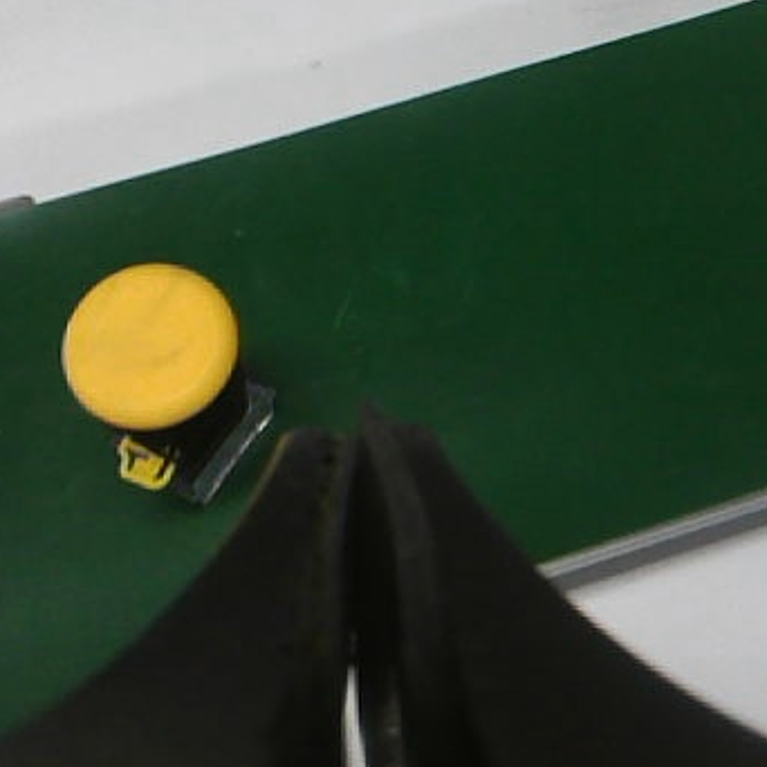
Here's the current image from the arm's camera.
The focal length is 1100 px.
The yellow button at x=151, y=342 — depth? 258 millimeters
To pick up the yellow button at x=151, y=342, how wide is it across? 41 millimeters
